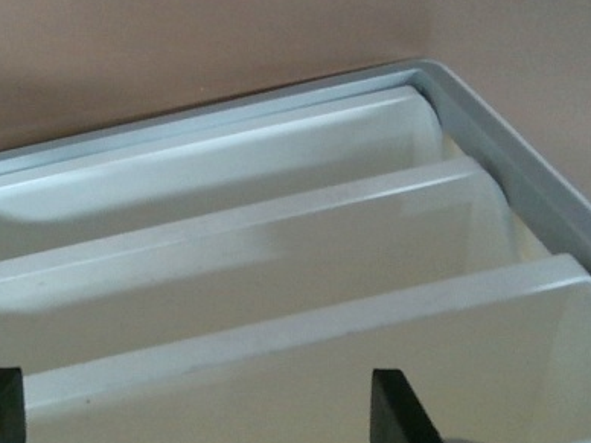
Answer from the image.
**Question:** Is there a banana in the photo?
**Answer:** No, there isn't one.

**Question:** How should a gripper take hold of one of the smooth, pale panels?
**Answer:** Grip it gently by its exposed top edge so it doesn't slip or get scratched.

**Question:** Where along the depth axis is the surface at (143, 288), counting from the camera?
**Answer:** around 25.4 cm

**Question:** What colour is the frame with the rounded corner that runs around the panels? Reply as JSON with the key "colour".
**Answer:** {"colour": "grey"}

